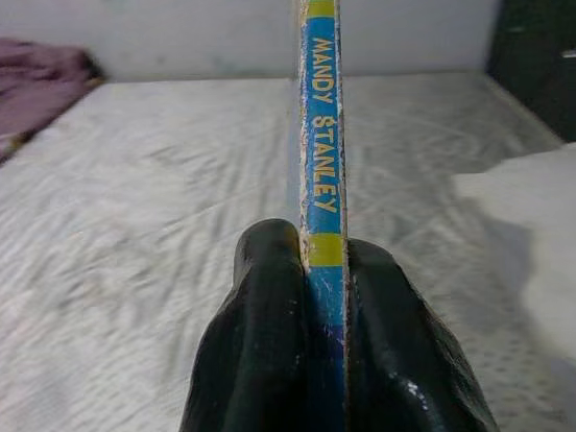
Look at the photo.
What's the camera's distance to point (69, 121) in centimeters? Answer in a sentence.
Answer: The image puts point (69, 121) at a depth of 113 centimeters.
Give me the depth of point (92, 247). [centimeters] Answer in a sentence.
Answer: In this image, the depth of point (92, 247) is roughly 69 centimeters.
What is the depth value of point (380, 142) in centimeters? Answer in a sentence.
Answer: The estimated depth of point (380, 142) from the camera is 95 centimeters.
